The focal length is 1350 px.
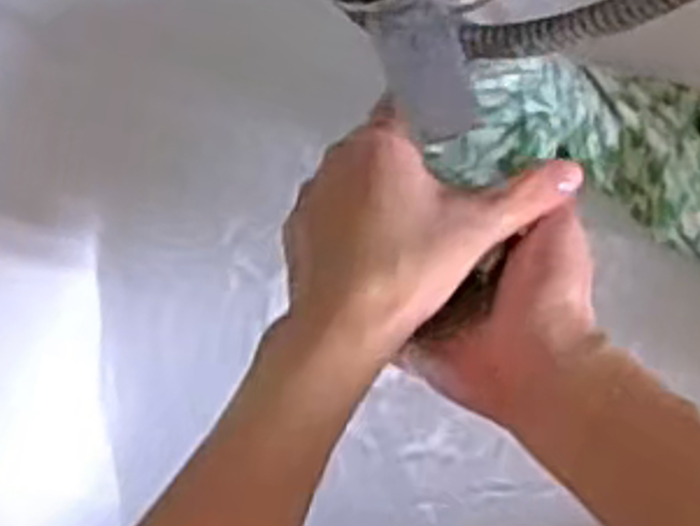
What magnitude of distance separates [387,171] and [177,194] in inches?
7.25

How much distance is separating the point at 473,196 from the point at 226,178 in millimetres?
184

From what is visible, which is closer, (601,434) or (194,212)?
(601,434)

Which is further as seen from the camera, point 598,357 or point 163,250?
point 163,250

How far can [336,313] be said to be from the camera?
449mm

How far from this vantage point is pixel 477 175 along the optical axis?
1.620ft

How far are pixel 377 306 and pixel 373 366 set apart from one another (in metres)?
0.02

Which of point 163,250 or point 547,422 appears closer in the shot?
point 547,422

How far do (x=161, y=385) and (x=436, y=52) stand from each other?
25.5 centimetres

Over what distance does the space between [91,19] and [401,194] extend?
21.0 cm

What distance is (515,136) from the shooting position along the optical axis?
20.11 inches

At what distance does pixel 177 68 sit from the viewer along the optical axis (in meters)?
0.63

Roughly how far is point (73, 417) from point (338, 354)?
0.701 feet

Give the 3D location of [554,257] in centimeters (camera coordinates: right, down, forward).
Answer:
(7.3, -0.2, 47.8)

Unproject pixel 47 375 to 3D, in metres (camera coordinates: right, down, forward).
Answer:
(-0.132, 0.049, 0.611)

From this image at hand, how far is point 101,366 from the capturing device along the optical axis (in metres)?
0.63

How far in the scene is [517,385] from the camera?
0.47 m

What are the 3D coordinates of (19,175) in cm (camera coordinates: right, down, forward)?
(-14.7, -4.0, 61.5)

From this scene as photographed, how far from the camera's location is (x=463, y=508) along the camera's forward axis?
61.0 cm

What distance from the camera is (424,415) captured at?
0.63 metres

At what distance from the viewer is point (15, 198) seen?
61.6 centimetres
